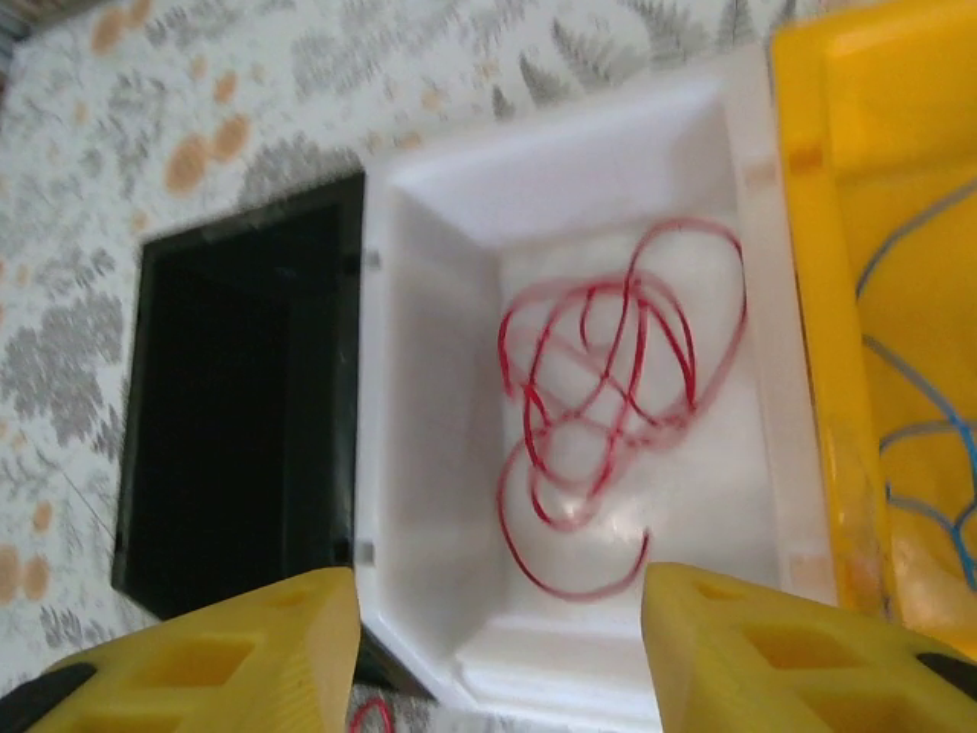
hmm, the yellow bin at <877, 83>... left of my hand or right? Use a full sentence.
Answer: In this image, the yellow bin at <877, 83> sits on the gripper's right.
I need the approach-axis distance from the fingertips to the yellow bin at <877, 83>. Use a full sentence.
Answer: Looking down the gripper's axis, the fingertips are behind the yellow bin at <877, 83> by 8.9 cm.
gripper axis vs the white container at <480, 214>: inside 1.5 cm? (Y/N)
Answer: N
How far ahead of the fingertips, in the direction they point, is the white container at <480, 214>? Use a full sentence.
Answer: The remaining forward travel before the fingers are even with the white container at <480, 214> is 14.3 cm.
